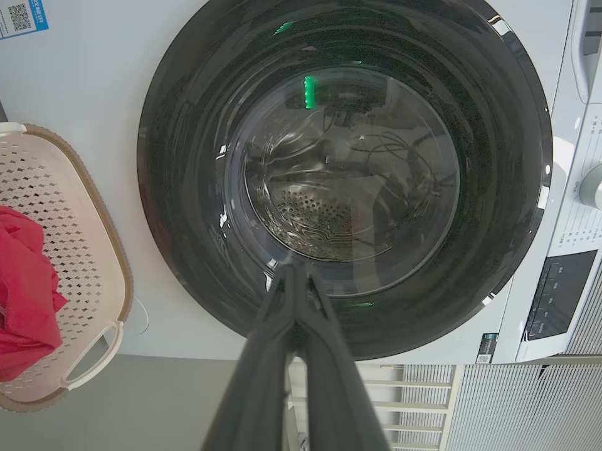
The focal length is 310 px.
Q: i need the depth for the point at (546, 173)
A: By my estimate, the point at (546, 173) is 11.1 inches from the camera.
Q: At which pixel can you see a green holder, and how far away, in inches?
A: I can't see the green holder here.
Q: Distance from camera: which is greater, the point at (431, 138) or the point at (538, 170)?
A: Of the two, the point at (431, 138) and the point at (538, 170), the farther is the point at (431, 138).
